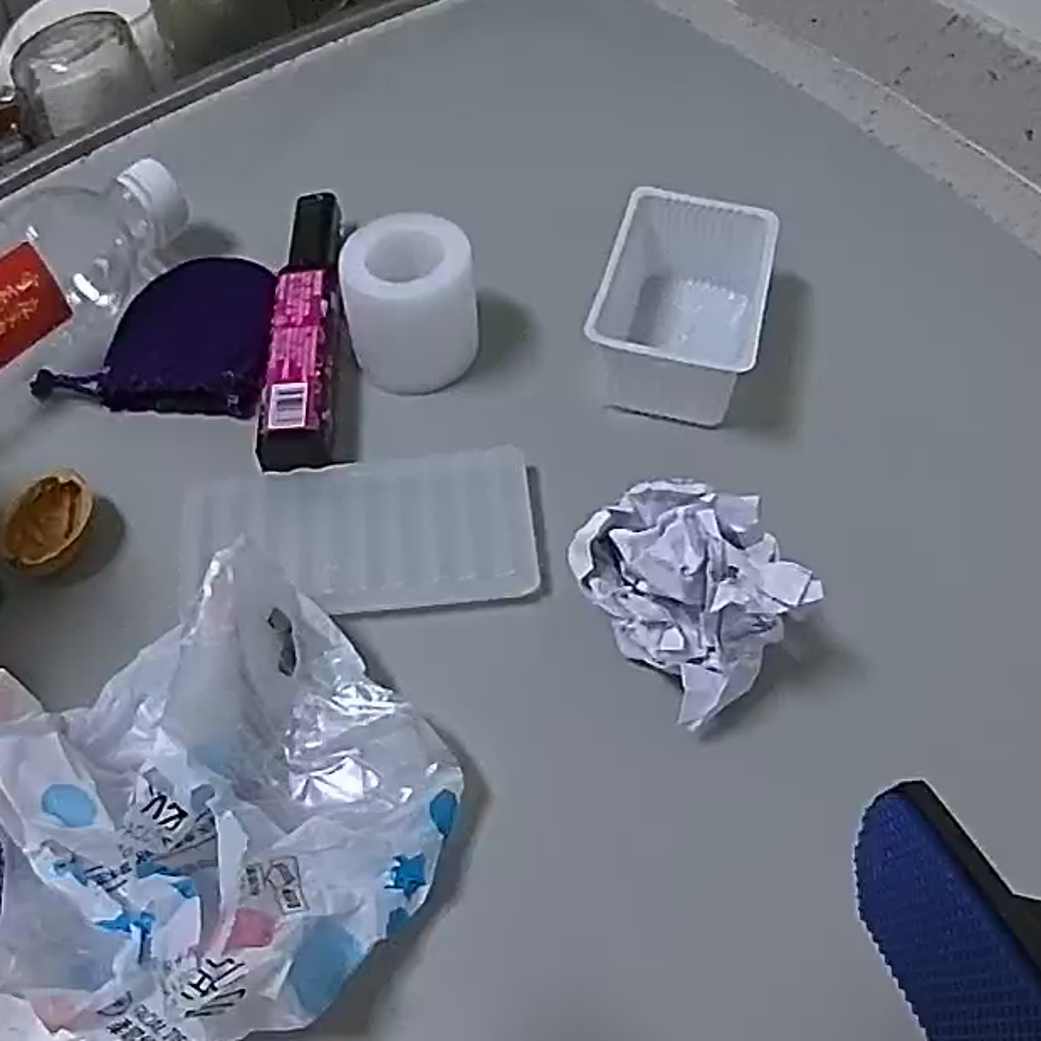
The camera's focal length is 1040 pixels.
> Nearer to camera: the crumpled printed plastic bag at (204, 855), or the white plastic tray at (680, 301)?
crumpled printed plastic bag
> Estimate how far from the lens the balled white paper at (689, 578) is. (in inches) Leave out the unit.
9.9
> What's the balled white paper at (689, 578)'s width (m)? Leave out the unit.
0.051
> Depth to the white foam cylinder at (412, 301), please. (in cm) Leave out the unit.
31.8
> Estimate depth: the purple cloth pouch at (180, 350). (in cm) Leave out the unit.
36.0
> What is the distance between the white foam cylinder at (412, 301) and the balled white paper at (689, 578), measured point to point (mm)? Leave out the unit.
127
